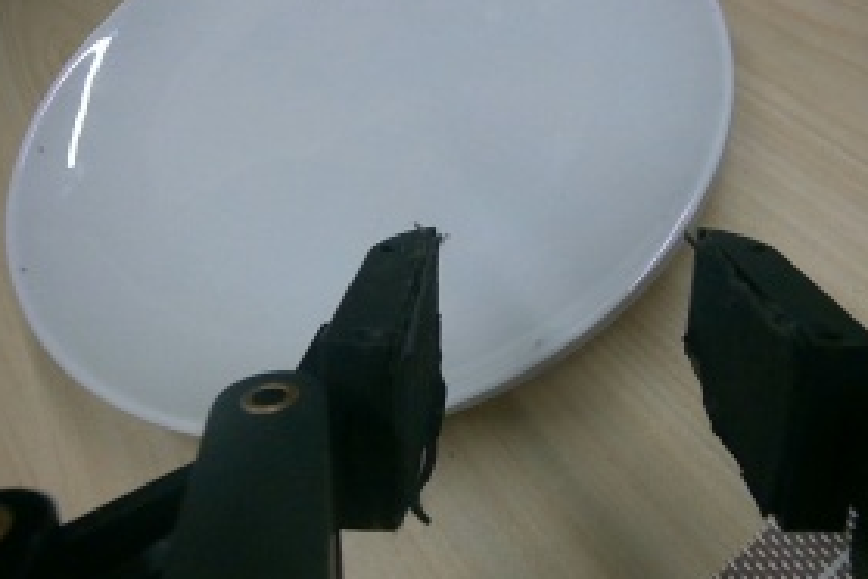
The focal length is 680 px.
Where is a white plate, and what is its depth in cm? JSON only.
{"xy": [430, 54], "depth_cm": 21.7}
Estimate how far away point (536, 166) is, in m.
0.186
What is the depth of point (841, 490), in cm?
7.3
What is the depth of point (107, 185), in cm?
19.6
